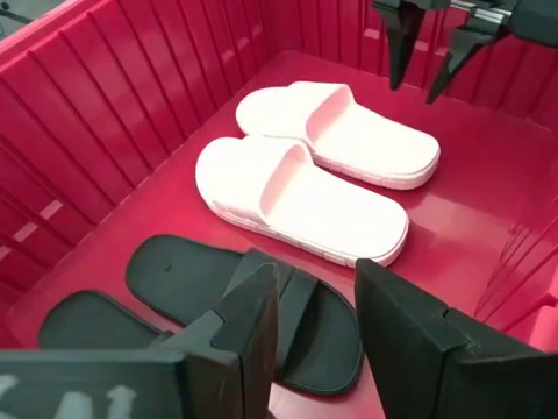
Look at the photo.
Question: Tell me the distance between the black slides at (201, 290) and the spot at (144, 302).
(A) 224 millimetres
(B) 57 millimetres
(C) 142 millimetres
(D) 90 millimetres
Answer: (B)

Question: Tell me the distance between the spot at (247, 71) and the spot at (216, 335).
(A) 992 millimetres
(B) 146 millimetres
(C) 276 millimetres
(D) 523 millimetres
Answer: (D)

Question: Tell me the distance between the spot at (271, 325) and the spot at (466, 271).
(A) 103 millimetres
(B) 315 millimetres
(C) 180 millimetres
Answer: (B)

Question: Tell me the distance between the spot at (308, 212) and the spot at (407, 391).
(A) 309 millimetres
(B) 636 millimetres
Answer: (A)

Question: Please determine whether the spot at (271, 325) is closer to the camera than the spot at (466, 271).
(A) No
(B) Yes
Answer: (B)

